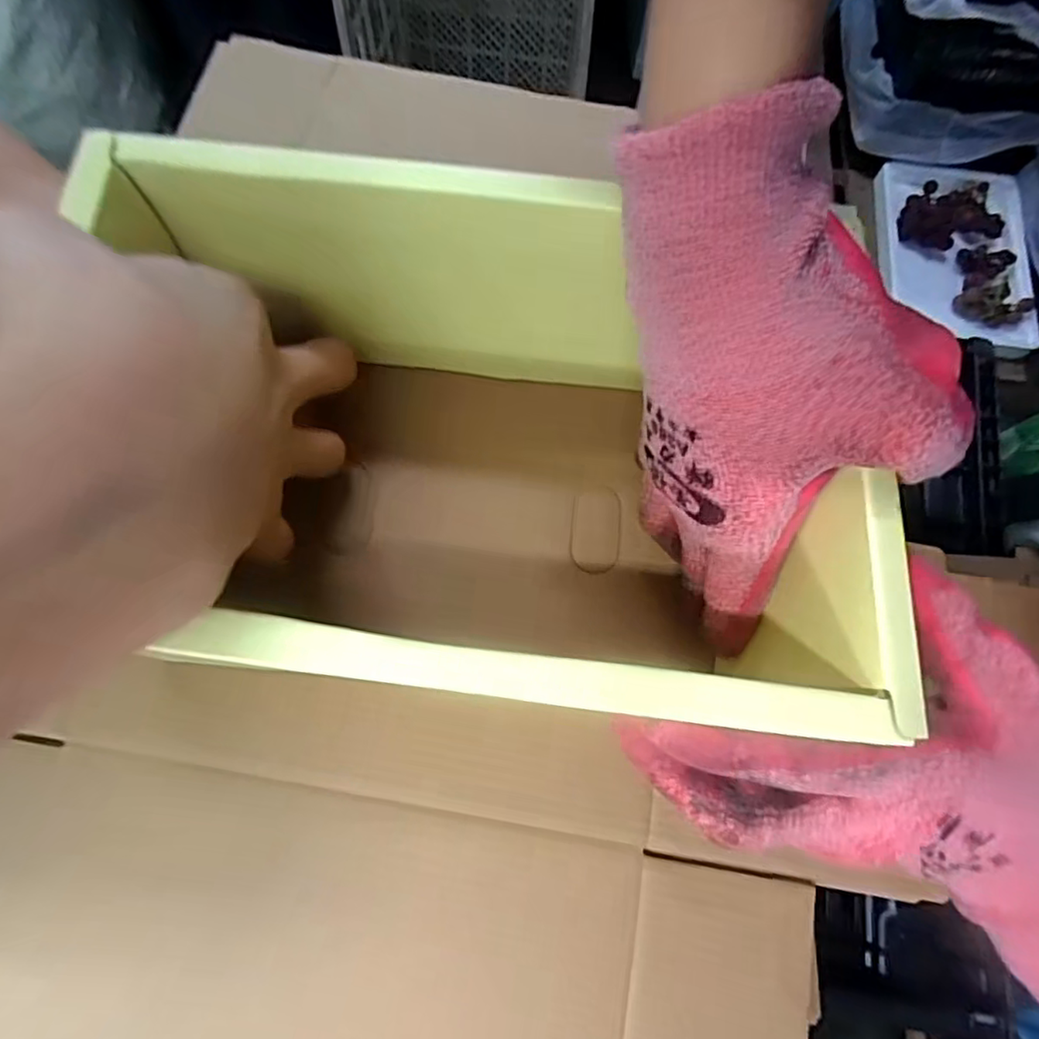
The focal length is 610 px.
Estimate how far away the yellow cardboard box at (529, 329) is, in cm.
20.6
